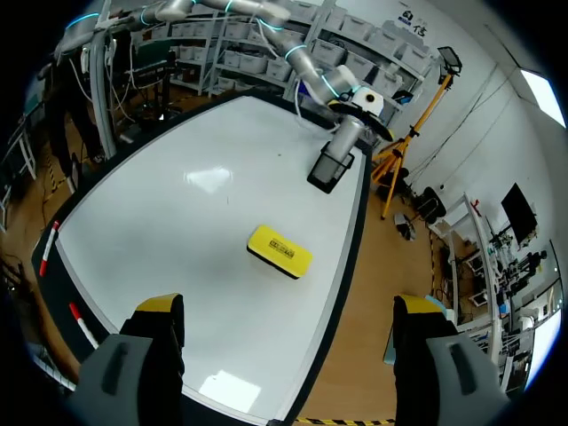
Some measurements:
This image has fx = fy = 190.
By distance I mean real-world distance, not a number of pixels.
1. Work out how far point [443, 192] is from point [276, 74]. Tell me briefly.
Around 2.82 metres.
2. distance camera point [155, 100]
Tell me briefly.
It's roughly 1.31 metres from the lens.
3. Along the viewing direction, how far away is point [196, 79]? Tell me briefly.
Maybe 2.13 metres.
4. How far is point [155, 100] to point [196, 79]? Tell me briefly.
That's roughly 1.29 metres.
5. whats closer to the camera point [276, 74] or point [227, 187]
Tell me briefly.
Pretty sure it's point [227, 187].
6. Could you figure out which of point [333, 217] and point [205, 80] is farther away? Tell me briefly.
Point [205, 80] is the more distant one.
7. Is point [443, 192] less than 1.1 metres out from the lens?
no
8. How far do you reckon point [333, 217] is from point [205, 80]? Tell me briefly.
It comes to 2.92 metres.
